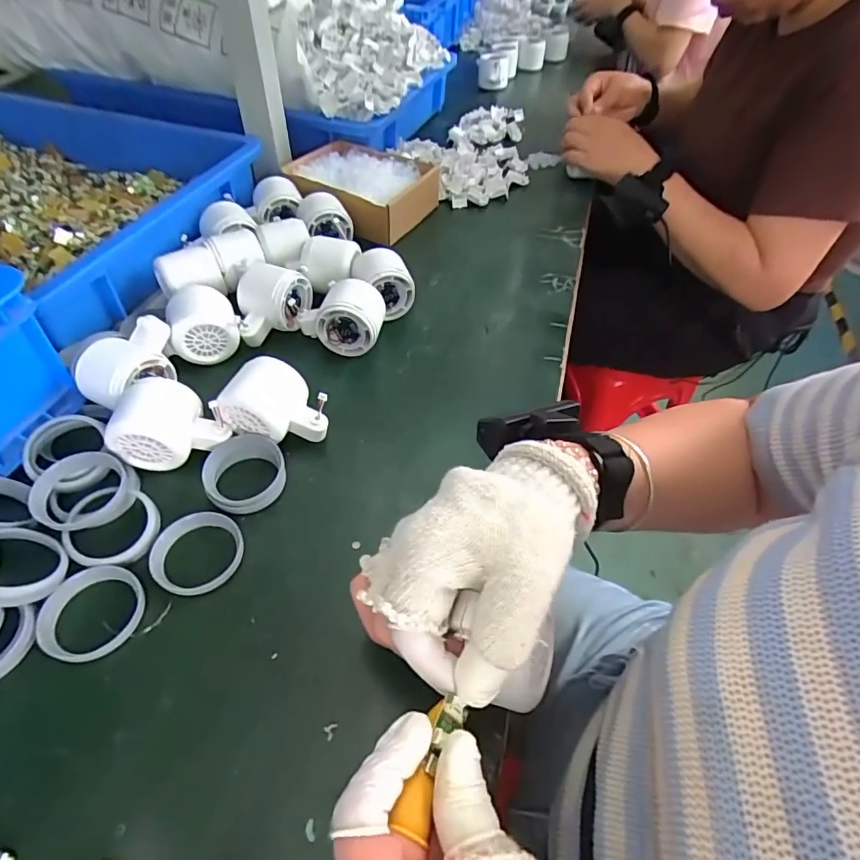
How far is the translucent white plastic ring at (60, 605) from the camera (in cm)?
31.9
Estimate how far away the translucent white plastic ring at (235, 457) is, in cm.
38.1
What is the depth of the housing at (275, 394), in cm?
40.3
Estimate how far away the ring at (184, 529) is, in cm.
35.0
